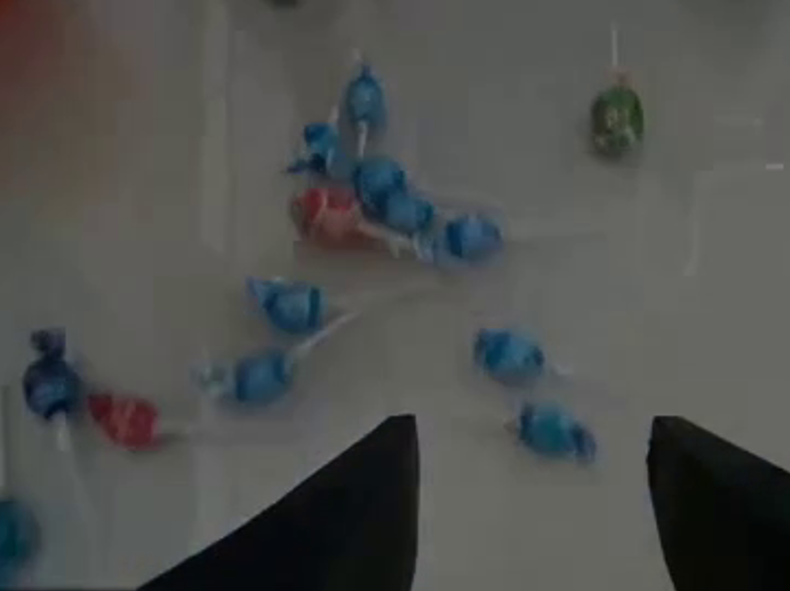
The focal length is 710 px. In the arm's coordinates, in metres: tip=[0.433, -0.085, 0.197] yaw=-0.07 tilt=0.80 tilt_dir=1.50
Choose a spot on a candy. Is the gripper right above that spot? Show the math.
Candy: at (548, 430)
Spot straight below the gripper: (497, 579)
Error right in the picture ≈ 0.020 m
Error up in the picture ≈ 0.059 m
Picture right, in the arm's axes = (cos(yaw), sin(yaw)) = (cos(-0.07), sin(-0.07)) = (0.998, -0.070)
Picture up, in the arm's axes = (-sin(yaw), cos(yaw)) = (0.070, 0.998)
Move = error right × picture right + error up × picture up = 0.020 × (0.998, -0.070) + 0.059 × (0.070, 0.998) = (0.024, 0.057) m
New position = tip + move = (0.433, -0.085) + (0.024, 0.057) = (0.457, -0.028) m
Length of the move = √(0.024² + 0.057²) = 0.062 m
Lined up (within 0.02 m)? 0.062 ≥ 0.02, so no
